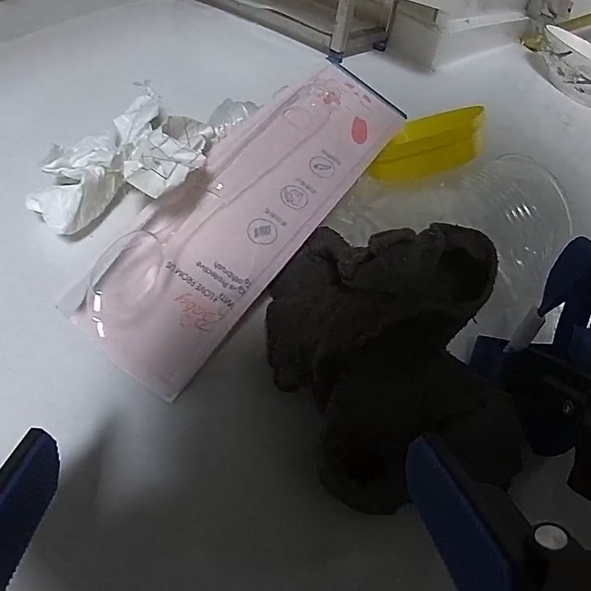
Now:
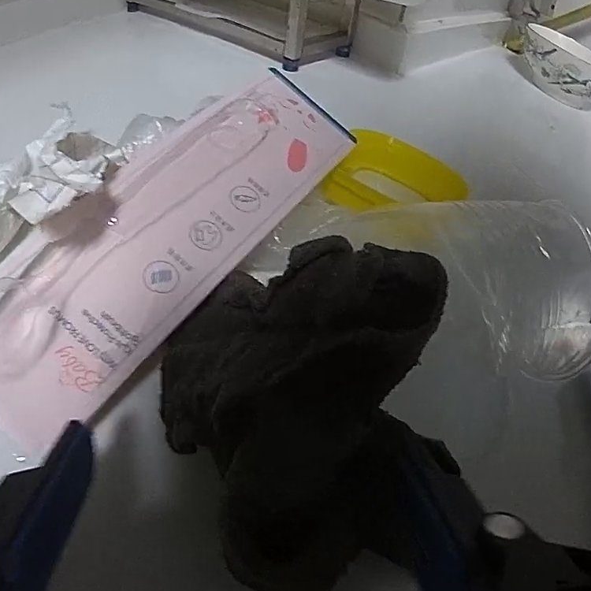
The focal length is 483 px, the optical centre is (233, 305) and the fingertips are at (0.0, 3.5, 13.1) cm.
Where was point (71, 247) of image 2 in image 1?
[179, 209]
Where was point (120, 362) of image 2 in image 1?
[235, 302]
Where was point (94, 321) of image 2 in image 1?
[208, 270]
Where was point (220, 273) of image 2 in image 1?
[309, 227]
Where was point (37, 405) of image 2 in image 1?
[160, 345]
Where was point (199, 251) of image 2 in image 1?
[291, 210]
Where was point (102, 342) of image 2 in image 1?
[217, 287]
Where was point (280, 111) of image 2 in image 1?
[341, 94]
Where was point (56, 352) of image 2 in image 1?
[175, 299]
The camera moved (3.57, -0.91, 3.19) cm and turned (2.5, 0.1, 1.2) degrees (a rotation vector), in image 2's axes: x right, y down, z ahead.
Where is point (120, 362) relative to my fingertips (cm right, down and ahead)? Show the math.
Same point in image 1: (235, 302)
Lens distortion: small
Without the rotation = (235, 302) rotated by (-2.5, -0.1, -1.2) degrees = (234, 323)
Shift in x = 234 - 120 = 114 px
Pixels from centre = 234 - 233 = 1 px
Depth = (focal length * move right - pixels from centre * move ahead) / shift = (483 * 3.57 - 1 * 3.19) / 114 = (1724.31 - 3.19) / 114 = 1721.12 / 114 = 15.1 cm
Right of the camera = (x - centre x) * depth / focal length = (120 - 233) * 15.1 / 483 = -3.5 cm
Down from the camera = (y - centre y) * depth / focal length = (362 - 305) * 15.1 / 483 = 1.8 cm
From the fingertips = (right, down, depth) - fingertips = (-3.5, 1.8, 15.1) - (0.0, 3.5, 13.1) = (-3.5, -1.7, 2.0) cm
Between the fingers? no
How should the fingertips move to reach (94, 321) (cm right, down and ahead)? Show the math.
Same point in image 1: (208, 270)
Lens distortion: small
Without the rotation = (208, 270) rotated by (-2.5, -0.1, -1.2) degrees = (207, 292)
Shift in x = 207 - 94 = 113 px
Pixels from centre = 207 - 233 = -26 px
Depth = (focal length * move right - pixels from centre * move ahead) / shift = (483 * 3.57 - (-26) * 3.19) / 113 = (1724.31 - (-82.94)) / 113 = 1807.25 / 113 = 16.0 cm
Right of the camera = (x - centre x) * depth / focal length = (94 - 233) * 16.0 / 483 = -4.6 cm
Down from the camera = (y - centre y) * depth / focal length = (321 - 305) * 16.0 / 483 = 0.5 cm
From the fingertips = (right, down, depth) - fingertips = (-4.6, 0.5, 16.0) - (0.0, 3.5, 13.1) = (-4.6, -3.0, 2.9) cm
Between the fingers? no
